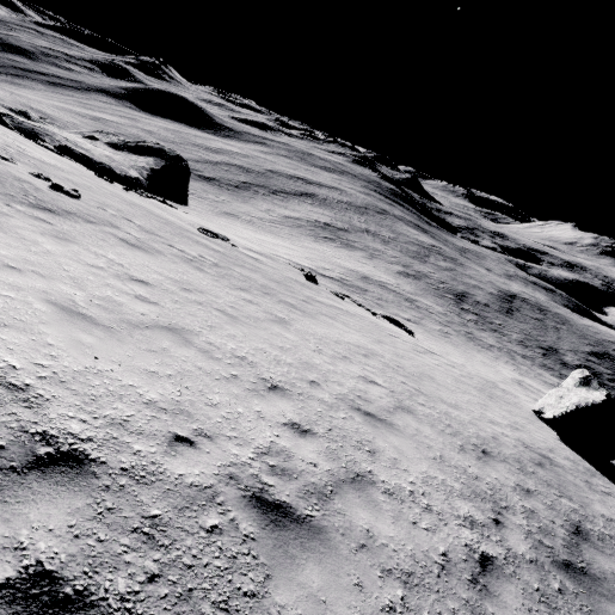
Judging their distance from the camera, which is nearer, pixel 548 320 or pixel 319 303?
pixel 319 303

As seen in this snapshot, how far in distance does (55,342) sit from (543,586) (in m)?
7.93

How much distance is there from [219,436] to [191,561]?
1.84 meters

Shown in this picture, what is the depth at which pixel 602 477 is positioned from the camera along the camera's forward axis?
12.5m

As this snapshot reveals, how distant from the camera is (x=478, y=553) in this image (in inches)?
236

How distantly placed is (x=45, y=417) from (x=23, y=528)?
3.57 ft

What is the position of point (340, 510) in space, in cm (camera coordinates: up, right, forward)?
(-268, 43, 519)

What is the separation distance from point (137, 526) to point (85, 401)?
151 centimetres

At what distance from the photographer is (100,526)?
3.06 metres

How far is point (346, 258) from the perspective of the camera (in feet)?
148

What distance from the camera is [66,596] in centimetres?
256

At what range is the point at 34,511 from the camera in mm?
2826

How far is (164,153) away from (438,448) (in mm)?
50899

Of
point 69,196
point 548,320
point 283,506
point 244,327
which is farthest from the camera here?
point 548,320

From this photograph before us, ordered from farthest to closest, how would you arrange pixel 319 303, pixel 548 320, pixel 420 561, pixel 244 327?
1. pixel 548 320
2. pixel 319 303
3. pixel 244 327
4. pixel 420 561

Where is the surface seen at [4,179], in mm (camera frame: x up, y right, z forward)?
(3640, -8623, 10312)

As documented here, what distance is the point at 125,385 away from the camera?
484 cm

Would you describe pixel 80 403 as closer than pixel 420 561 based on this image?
Yes

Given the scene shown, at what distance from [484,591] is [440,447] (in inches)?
137

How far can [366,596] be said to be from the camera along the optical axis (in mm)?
4233

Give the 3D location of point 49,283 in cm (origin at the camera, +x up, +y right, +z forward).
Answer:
(41, -430, 615)

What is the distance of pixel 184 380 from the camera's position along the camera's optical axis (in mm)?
5923

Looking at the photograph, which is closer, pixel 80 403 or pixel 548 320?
pixel 80 403
